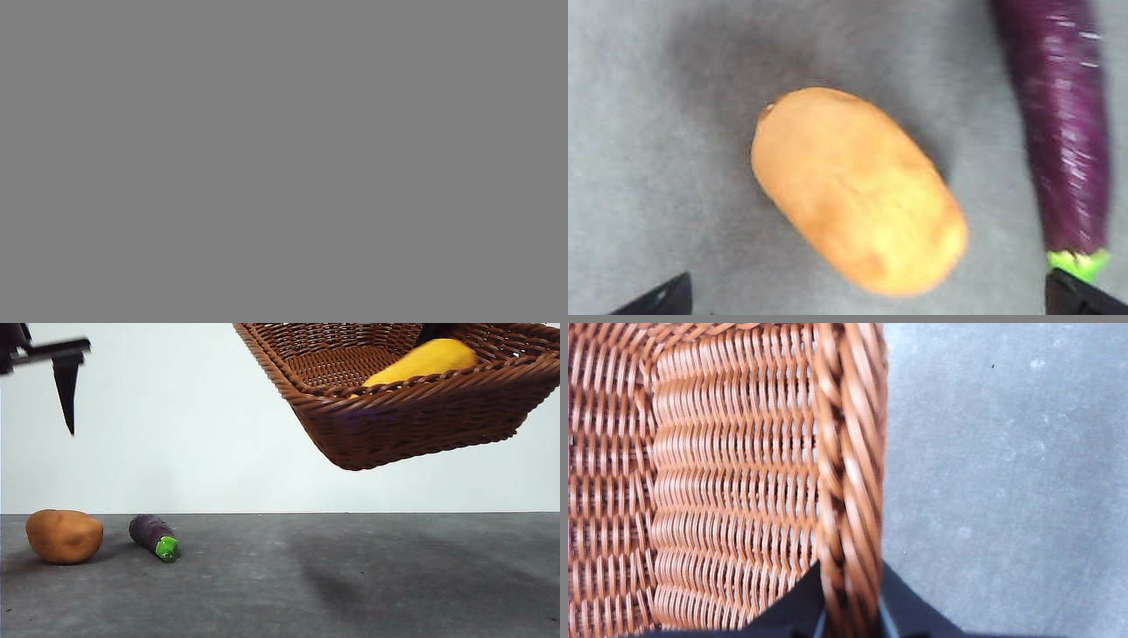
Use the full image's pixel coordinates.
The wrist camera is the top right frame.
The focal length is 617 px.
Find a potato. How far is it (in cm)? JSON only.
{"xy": [858, 188], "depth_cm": 21.8}
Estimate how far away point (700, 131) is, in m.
0.258
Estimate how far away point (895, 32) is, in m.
0.282
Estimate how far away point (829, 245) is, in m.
0.225
